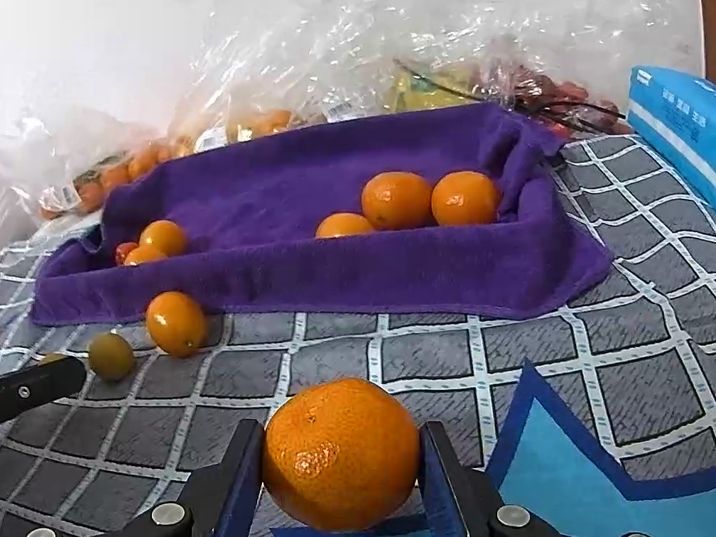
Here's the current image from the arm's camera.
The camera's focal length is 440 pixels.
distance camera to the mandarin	4 inches
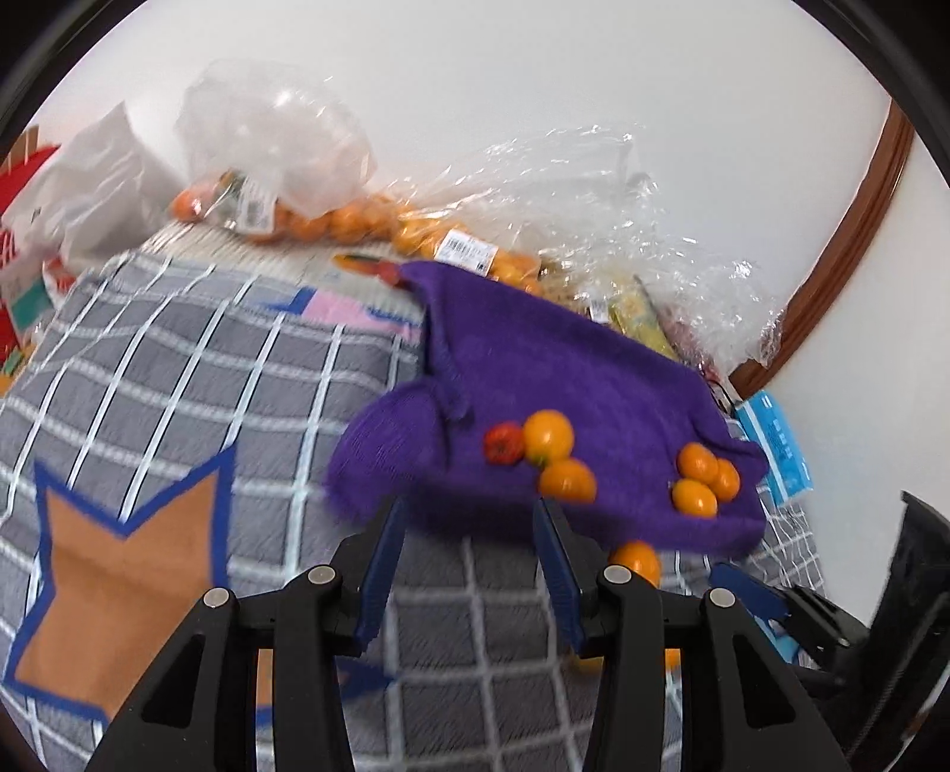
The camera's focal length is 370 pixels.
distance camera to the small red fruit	8 inches
